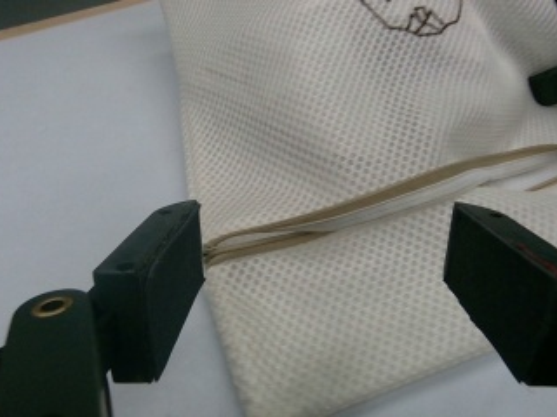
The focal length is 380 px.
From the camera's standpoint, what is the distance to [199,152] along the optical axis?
0.224 m

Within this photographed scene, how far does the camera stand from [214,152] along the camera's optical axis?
0.221 metres

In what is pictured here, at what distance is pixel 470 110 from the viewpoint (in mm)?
207

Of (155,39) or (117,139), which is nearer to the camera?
(117,139)

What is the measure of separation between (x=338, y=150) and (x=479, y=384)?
11.9cm

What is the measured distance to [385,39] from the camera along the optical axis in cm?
20.7

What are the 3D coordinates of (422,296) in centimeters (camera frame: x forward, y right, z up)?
(15.7, 6.1, -3.7)

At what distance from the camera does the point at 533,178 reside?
208mm

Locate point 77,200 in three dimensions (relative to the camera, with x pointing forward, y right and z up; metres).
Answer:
(0.211, -0.111, 0.004)

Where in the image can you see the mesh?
(338, 105)

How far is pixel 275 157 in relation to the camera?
0.204m

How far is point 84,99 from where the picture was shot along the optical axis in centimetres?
28.2

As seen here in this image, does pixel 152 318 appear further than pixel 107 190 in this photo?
No

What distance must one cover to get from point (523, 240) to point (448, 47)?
0.173m

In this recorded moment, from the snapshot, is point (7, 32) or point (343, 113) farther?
point (7, 32)

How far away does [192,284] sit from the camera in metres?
0.091

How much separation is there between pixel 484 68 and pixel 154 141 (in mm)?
207

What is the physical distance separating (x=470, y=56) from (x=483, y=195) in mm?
84
